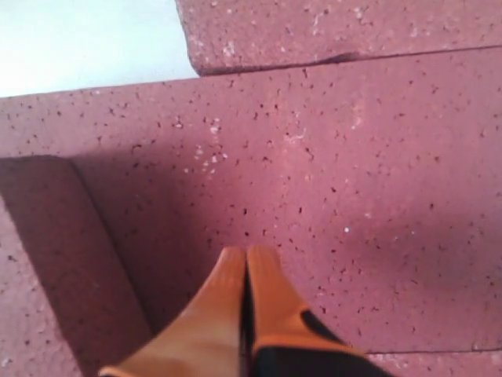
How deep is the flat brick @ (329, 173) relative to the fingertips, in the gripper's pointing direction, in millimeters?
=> 47
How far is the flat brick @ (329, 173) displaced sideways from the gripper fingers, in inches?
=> right 1.3
